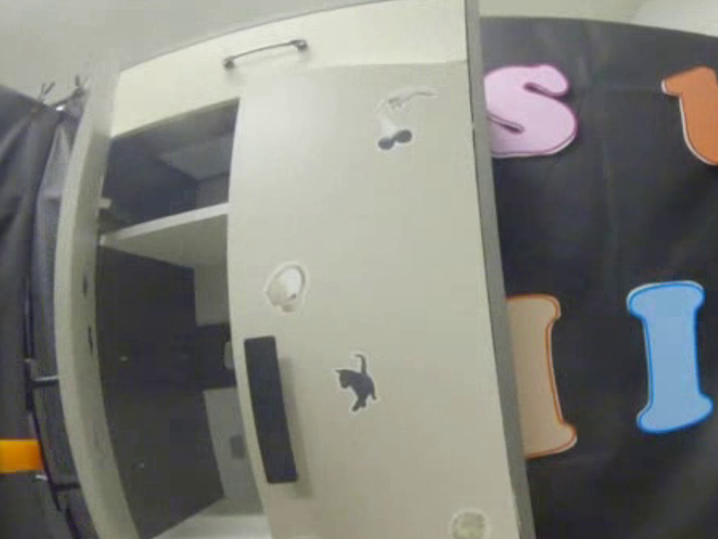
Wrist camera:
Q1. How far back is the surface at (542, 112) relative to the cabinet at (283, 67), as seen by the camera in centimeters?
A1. 27.6 centimetres.

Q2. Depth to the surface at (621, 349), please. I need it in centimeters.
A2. 79.6 centimetres.

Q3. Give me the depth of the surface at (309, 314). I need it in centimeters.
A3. 49.8 centimetres.

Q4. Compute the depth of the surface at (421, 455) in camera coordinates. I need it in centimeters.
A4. 45.9 centimetres.

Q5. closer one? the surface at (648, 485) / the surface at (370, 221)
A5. The surface at (370, 221).

